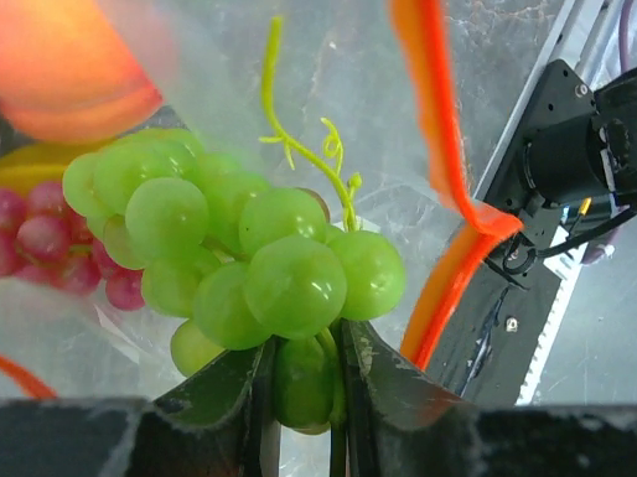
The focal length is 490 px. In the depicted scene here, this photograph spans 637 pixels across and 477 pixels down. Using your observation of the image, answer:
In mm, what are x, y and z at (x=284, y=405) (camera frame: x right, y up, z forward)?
(-7, -36, 104)

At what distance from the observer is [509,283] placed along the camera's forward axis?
37.6 centimetres

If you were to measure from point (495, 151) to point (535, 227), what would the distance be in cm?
6.9

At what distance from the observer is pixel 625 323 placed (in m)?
0.436

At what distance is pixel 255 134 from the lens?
11.94 inches

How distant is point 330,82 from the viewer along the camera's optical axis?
1.083 ft

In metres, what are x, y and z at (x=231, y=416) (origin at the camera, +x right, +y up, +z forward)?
(-0.012, -0.024, 0.065)

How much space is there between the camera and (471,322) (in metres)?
0.357

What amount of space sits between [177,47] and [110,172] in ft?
0.620

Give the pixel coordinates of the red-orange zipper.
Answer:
(424,113)

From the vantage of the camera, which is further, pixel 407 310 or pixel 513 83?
pixel 513 83

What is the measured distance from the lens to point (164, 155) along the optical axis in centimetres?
13.0

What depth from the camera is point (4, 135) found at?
0.774ft

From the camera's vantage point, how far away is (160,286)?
0.122 m

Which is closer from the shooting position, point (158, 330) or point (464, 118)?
point (158, 330)

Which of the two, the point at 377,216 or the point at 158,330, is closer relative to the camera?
the point at 158,330

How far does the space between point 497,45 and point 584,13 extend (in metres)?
0.129

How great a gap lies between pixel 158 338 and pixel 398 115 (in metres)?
0.223
